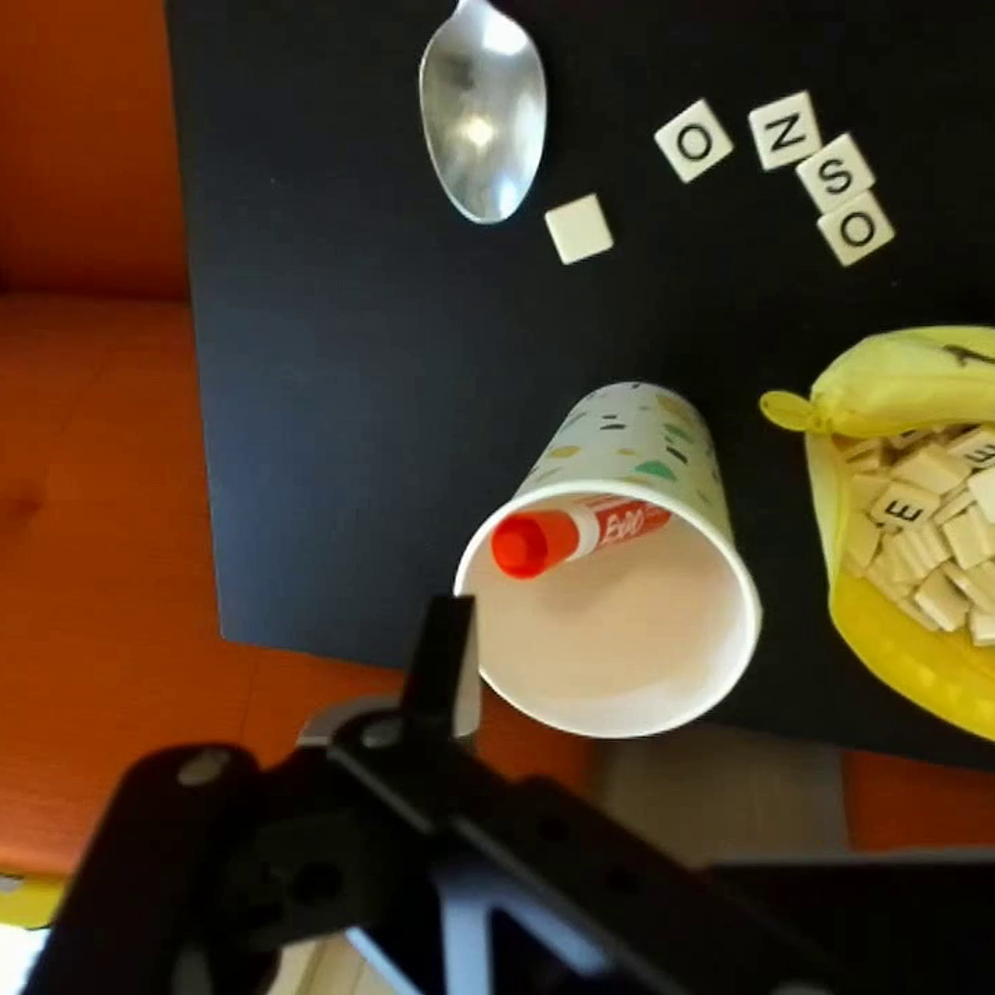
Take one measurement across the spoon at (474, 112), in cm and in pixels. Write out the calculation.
Real size ≈ 4.0 cm
Edges: (420, 112), (546, 112)
Size in the image = 546 − 420 = 126 px
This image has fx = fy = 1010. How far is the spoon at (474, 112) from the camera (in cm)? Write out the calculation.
Distance = focal length × real size ÷ size in the image = 1010 × 4.0 ÷ 126 = 32.1 cm
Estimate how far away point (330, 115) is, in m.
0.339
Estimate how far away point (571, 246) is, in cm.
34.7
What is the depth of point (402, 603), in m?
0.433
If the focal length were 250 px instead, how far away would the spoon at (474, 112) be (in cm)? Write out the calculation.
Distance = focal length × real size ÷ size in the image = 250 × 4.0 ÷ 126 = 7.9 cm
